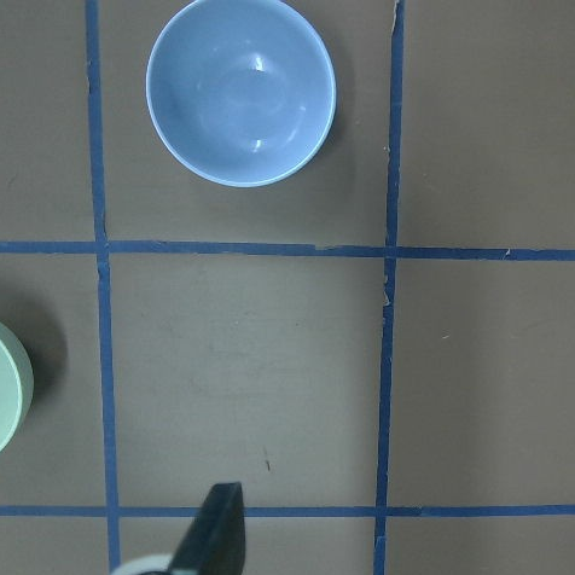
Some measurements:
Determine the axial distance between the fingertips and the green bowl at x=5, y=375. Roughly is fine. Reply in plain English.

The fingertips would draw even with the green bowl at x=5, y=375 after a forward move of 299 millimeters.

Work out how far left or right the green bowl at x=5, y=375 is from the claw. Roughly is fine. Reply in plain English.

Lining my fingers up with the green bowl at x=5, y=375 takes a sideways move of 315 millimeters left.

